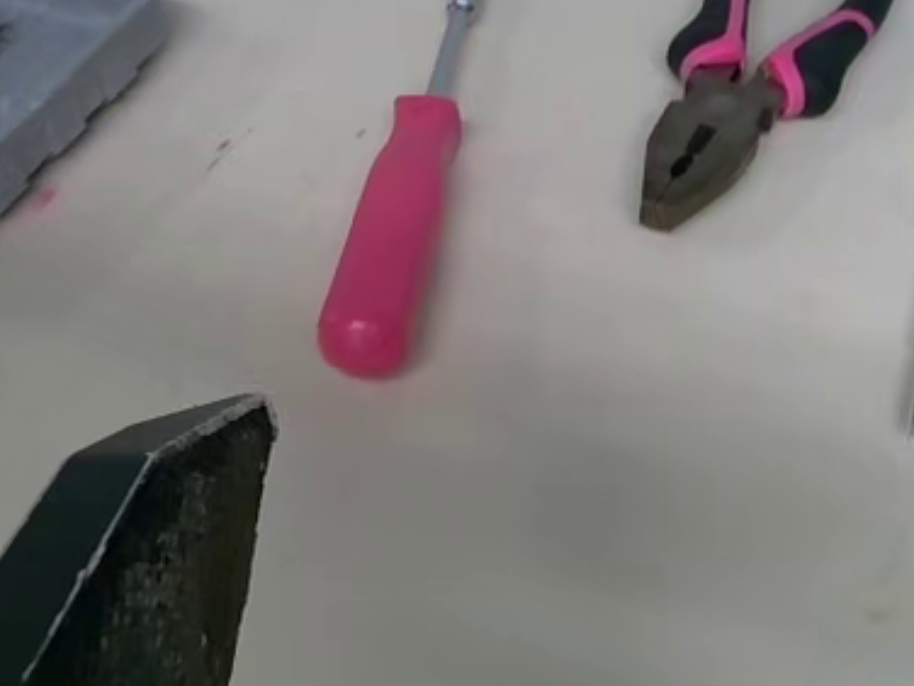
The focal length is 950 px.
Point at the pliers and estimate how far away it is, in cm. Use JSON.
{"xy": [706, 137], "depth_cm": 24.8}
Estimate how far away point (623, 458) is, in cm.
20.6
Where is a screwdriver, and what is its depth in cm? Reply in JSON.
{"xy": [375, 300], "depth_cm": 21.5}
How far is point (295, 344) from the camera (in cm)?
22.7
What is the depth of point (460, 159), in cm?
26.1
